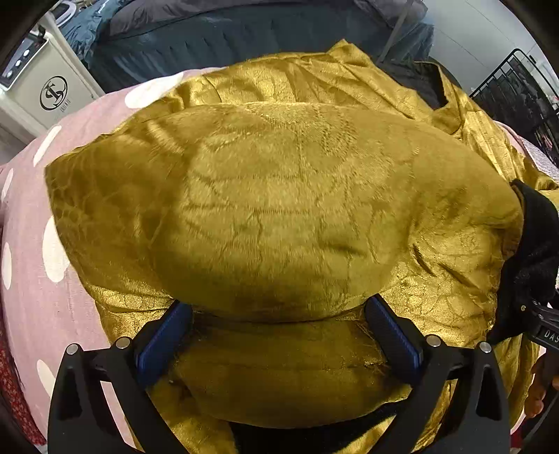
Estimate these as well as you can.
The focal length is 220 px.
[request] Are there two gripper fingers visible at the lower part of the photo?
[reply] Yes, there are two.
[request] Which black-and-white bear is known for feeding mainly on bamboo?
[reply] The giant panda
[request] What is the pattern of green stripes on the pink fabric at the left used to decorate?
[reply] The pink fabric at the left has pale dots rather than green stripes.
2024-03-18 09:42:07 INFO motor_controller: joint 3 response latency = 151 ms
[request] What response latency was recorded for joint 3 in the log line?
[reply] 151 ms
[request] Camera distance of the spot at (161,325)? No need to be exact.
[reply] 0.07 m from the camera.
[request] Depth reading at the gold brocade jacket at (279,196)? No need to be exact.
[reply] The gold brocade jacket at (279,196) sits about 0.08 m away.
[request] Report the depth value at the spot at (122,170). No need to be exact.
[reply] Somewhere near 0.08 m.
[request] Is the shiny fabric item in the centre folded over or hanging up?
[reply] Folded over
